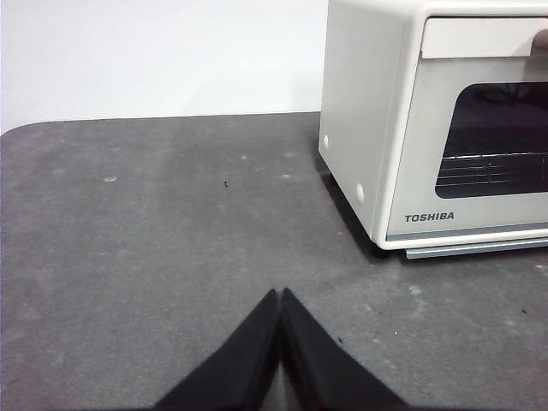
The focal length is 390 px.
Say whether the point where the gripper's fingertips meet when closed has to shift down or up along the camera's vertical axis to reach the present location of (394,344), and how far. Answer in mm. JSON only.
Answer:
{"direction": "down", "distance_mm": 67}

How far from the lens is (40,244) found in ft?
1.205

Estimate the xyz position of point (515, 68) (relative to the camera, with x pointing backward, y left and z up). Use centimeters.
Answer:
(-25.7, -15.4, 9.0)

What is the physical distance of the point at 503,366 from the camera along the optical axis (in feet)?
0.841

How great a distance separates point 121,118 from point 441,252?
584 millimetres

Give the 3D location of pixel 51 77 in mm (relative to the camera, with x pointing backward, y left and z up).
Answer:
(-635, 372, 209)

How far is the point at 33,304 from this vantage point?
30.0 cm

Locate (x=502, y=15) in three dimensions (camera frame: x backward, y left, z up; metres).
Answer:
(-0.237, -0.135, 0.116)

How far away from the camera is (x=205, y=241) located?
374 mm

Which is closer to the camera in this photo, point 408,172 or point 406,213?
point 408,172

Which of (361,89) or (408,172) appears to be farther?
(361,89)

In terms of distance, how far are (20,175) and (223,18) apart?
380 mm

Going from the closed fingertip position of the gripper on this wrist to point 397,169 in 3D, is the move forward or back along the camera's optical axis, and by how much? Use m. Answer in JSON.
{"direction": "forward", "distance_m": 0.162}

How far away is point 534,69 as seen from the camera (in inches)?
10.23

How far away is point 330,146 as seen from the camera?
43.7 centimetres

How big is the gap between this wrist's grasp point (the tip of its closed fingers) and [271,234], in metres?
0.264

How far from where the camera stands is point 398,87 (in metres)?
0.259

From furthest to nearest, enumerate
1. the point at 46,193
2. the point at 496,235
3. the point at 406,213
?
the point at 46,193 → the point at 496,235 → the point at 406,213

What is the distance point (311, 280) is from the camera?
0.329 meters

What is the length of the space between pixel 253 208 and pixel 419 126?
0.213m

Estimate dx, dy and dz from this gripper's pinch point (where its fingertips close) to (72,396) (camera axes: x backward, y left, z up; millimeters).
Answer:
(-112, 127, -85)

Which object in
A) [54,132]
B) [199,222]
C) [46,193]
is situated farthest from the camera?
[54,132]

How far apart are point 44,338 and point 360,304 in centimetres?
23.0

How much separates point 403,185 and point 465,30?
109 mm

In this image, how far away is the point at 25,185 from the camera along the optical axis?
47.1 cm

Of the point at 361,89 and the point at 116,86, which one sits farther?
the point at 116,86

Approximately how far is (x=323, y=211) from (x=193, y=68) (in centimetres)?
38.9
